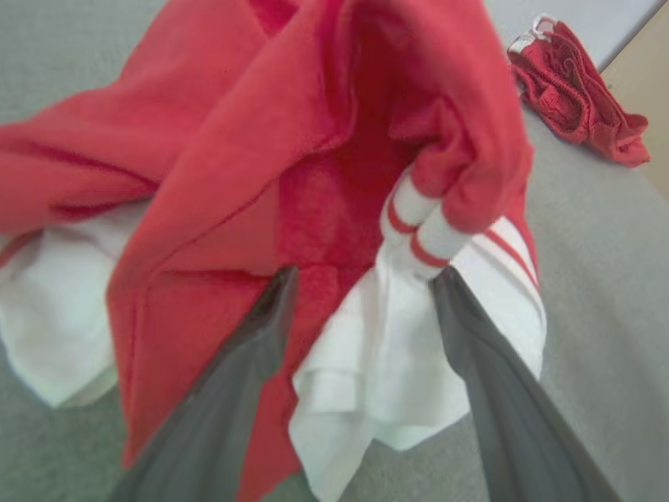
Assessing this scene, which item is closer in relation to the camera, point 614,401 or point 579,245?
point 614,401

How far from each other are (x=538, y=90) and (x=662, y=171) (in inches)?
42.88

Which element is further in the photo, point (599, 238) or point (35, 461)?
point (599, 238)

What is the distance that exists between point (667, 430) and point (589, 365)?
6.7 centimetres

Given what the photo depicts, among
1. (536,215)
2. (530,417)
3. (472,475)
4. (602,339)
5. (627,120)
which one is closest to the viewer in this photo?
(530,417)

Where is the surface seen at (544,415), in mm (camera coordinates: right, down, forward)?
(39, 30, 57)

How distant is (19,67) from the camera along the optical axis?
0.157 m

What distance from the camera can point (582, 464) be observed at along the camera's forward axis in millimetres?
49

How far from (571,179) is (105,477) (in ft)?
1.173

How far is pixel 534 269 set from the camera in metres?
0.135

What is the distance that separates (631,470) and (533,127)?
0.938 ft

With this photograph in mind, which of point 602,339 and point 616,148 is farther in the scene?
point 616,148

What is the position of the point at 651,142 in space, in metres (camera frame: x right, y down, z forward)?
(1.064, -0.369, 1.026)

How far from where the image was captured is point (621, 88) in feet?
3.401

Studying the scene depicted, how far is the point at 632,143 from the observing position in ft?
1.120

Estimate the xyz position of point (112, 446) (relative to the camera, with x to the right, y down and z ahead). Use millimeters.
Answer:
(-62, 55, 93)

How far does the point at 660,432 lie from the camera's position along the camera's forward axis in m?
0.167

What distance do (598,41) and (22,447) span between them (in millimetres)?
1330

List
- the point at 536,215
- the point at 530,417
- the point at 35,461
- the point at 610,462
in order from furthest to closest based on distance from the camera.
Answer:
the point at 536,215
the point at 610,462
the point at 35,461
the point at 530,417

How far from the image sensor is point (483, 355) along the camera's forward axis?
7.1 centimetres

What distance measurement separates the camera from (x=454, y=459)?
0.405 feet

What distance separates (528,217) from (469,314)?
17.8cm

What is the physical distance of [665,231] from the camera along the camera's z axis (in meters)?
0.311
